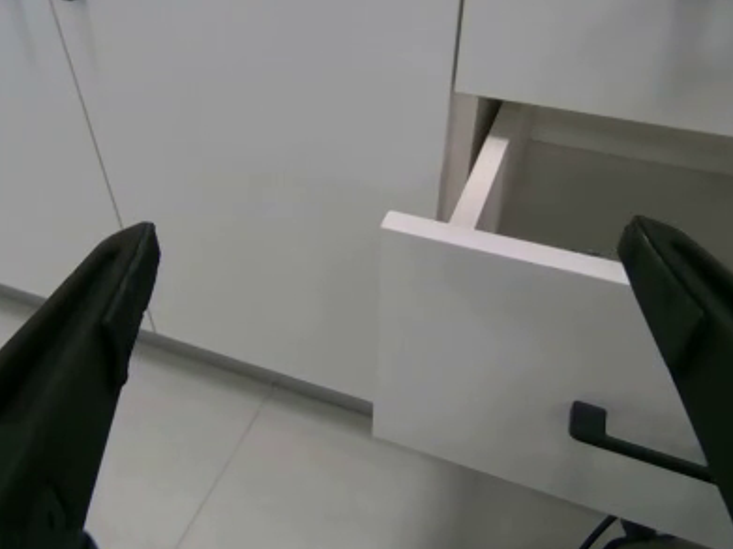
Report the point-to-point distance between the open drawer at (505, 345) and pixel (154, 126). (Unit: metres) Number only.
0.41

Pixel (666, 105) — depth in metres? Number only.
0.44

For this photo, is pixel (282, 347) or the open drawer at (505, 345) closer to the camera?
open drawer at (505, 345)

Let me know the depth of pixel (177, 53). (Unit: metres) Number only.
0.54

Which one is more distant from the lens: pixel (488, 270) or pixel (109, 160)?
pixel (109, 160)

Give me the range from the camera to pixel (154, 126). (Unit: metres) Number only.
0.60

